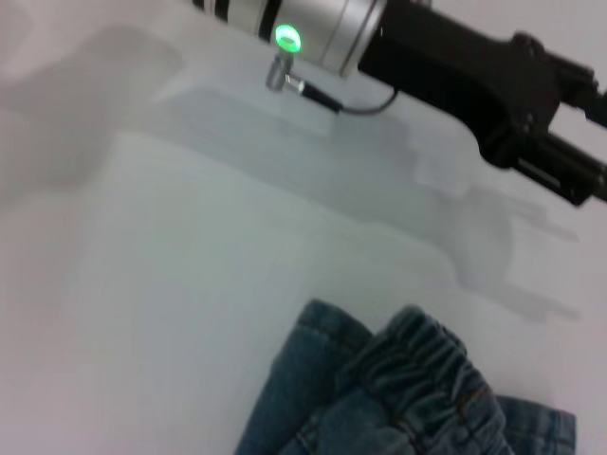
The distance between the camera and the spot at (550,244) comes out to 0.40 m.
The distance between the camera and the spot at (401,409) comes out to 0.27 m.
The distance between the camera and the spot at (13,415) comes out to 0.26 m.
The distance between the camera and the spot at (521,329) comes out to 0.35 m.
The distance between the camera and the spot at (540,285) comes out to 0.38 m.
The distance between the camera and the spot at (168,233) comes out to 0.33 m.
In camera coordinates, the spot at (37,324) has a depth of 0.28 m.
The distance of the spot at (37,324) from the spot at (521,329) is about 0.27 m.
